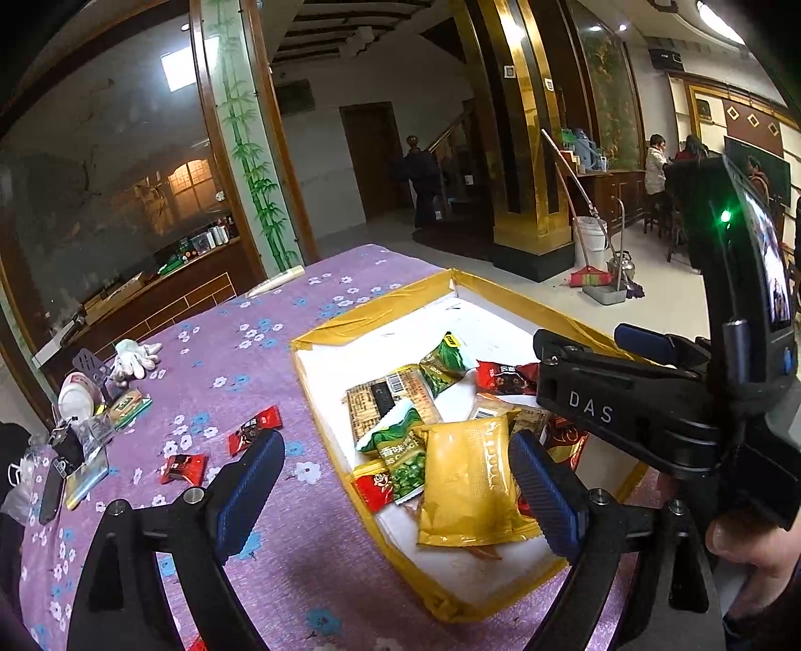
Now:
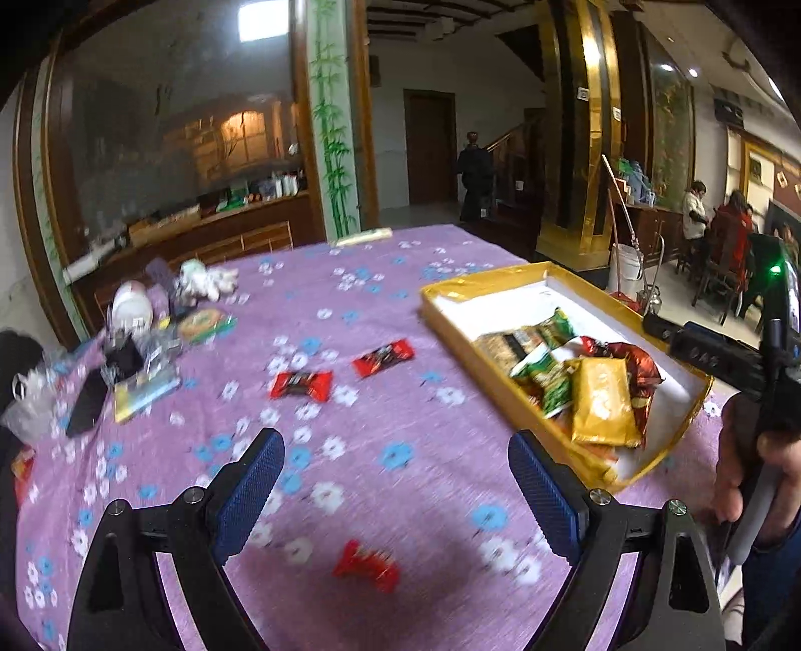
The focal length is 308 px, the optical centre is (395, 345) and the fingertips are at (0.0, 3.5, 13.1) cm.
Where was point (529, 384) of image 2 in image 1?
[380, 459]
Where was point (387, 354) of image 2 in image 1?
[252, 427]
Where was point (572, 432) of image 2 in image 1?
[420, 532]
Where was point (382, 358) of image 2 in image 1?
[247, 432]
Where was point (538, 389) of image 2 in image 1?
[386, 467]
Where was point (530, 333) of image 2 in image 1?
[408, 376]
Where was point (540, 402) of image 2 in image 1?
[392, 484]
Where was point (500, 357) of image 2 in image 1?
[360, 419]
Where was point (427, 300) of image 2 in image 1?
[294, 356]
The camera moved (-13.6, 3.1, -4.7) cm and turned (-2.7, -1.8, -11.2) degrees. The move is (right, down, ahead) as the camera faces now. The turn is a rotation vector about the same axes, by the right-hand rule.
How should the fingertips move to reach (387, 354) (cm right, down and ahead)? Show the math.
Same point in image 1: (252, 427)
Lens distortion: too large to triangulate
Depth ≈ 32.8 cm
Right of the camera = (x - centre x) × depth / focal length = (387 - 395) × 32.8 / 308 = -0.9 cm
Down from the camera = (y - centre y) × depth / focal length = (354 - 345) × 32.8 / 308 = 1.0 cm
Offset = (right, down, depth) - fingertips = (-0.9, 1.0, 32.8) - (0.0, 3.5, 13.1) = (-0.9, -2.5, 19.7) cm
Between the fingers? no
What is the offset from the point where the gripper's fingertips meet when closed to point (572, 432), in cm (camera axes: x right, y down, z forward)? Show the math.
Same point in image 1: (420, 532)
Lens distortion: too large to triangulate
Depth ≈ 20.1 cm
Right of the camera ≈ 13.5 cm
Down from the camera ≈ 6.6 cm
Offset = (right, down, depth) - fingertips = (13.5, 6.6, 20.1) - (0.0, 3.5, 13.1) = (13.5, 3.1, 7.0) cm
Between the fingers? no
